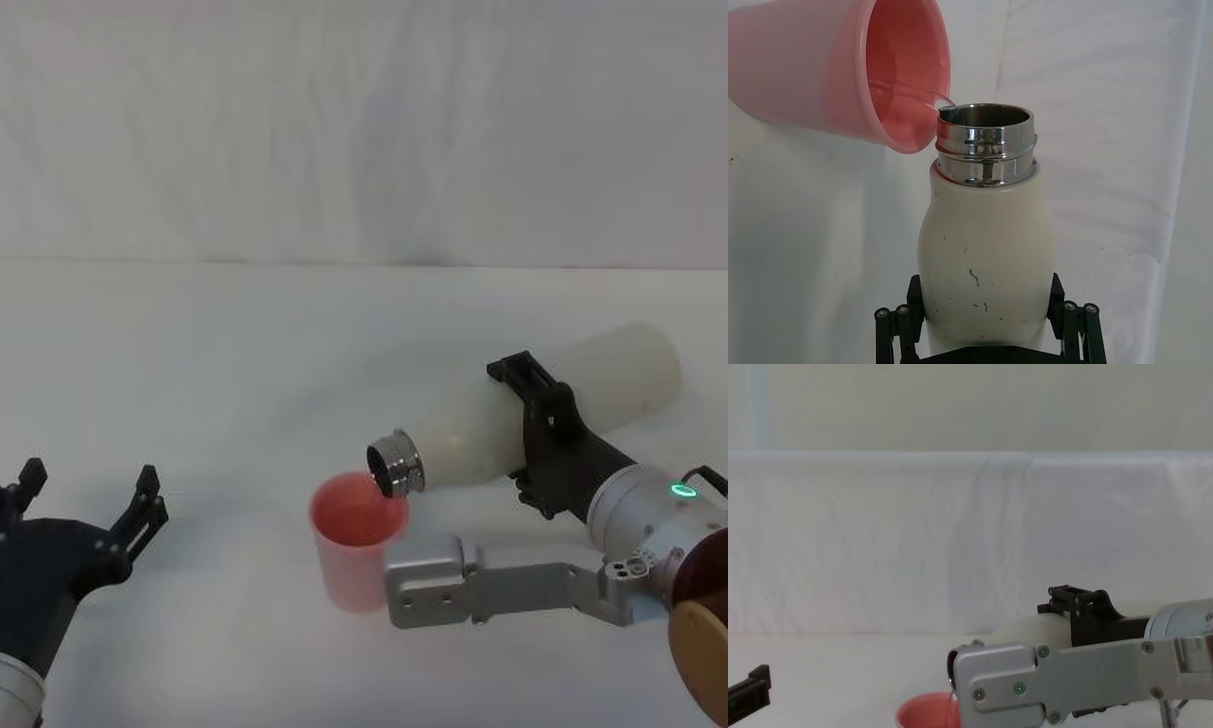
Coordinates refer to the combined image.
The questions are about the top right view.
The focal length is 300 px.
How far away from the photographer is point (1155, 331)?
0.43 metres

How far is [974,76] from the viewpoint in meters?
0.41

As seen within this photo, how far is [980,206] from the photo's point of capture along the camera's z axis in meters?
0.12

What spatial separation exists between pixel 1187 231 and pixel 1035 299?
0.41 m

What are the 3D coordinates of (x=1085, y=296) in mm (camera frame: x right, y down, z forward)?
(172, 167, 451)

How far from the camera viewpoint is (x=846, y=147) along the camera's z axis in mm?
200

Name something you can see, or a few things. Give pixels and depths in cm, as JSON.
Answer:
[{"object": "pink cup", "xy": [842, 68], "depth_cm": 9.4}]

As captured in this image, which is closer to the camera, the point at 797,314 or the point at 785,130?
the point at 785,130

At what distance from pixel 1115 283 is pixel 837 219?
0.40 m

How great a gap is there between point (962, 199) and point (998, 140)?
1.08 inches

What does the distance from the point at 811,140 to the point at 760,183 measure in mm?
38

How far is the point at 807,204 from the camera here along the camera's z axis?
0.18m

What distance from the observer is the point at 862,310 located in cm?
24.3

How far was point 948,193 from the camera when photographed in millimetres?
122

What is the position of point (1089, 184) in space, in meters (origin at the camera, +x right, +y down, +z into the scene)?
(0.180, -0.003, 0.458)

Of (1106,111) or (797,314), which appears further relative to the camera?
(1106,111)

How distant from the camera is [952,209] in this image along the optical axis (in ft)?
0.40

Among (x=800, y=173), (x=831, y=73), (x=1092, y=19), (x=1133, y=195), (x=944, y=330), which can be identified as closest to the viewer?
(x=831, y=73)
